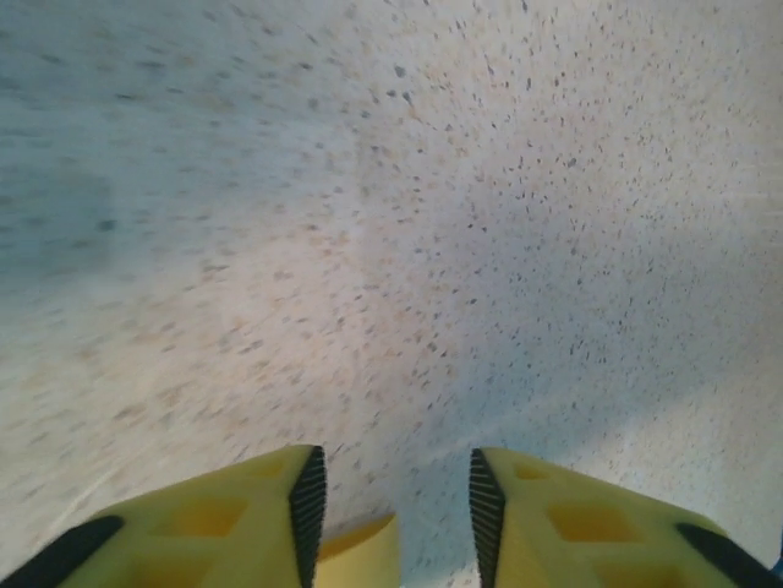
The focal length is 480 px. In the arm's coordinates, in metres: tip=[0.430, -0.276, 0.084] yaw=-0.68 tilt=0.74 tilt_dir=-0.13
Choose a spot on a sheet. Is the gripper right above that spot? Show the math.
Sheet: pixel (357, 554)
Spot straight below the gripper: (256, 379)
Error right in the picture ≈ 0.034 m
Error up in the picture ≈ -0.072 m
Picture right, in the arm's axes = (cos(yaw), sin(yaw)) = (cos(-0.68), sin(-0.68)) = (0.778, -0.629)
Picture up, in the arm's axes = (-sin(yaw), cos(yaw)) = (0.629, 0.778)
Move = error right × picture right + error up × picture up = 0.034 × (0.778, -0.629) + (-0.072) × (0.629, 0.778) = (-0.019, -0.077) m
Target = tip + move = (0.430, -0.276) + (-0.019, -0.077) = (0.411, -0.353) m
Length of the move = √((-0.019)² + (-0.077)²) = 0.079 m
Lined up (within 0.02 m)? 0.079 ≥ 0.02, so no
